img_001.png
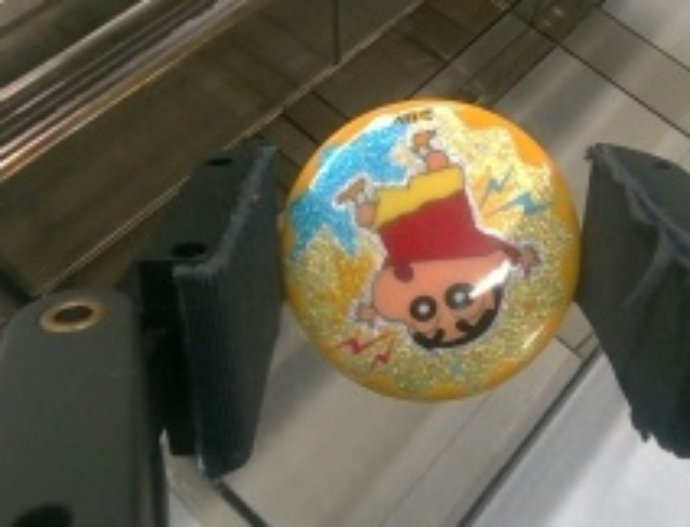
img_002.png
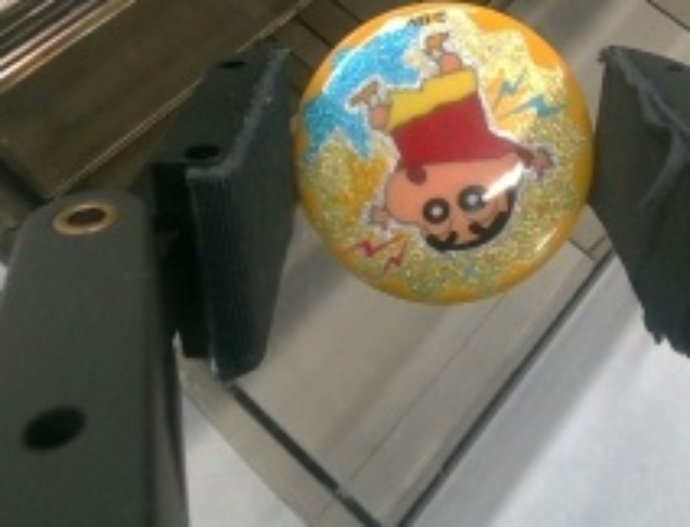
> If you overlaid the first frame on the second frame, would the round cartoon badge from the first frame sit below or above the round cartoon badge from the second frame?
below
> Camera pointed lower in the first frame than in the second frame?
no
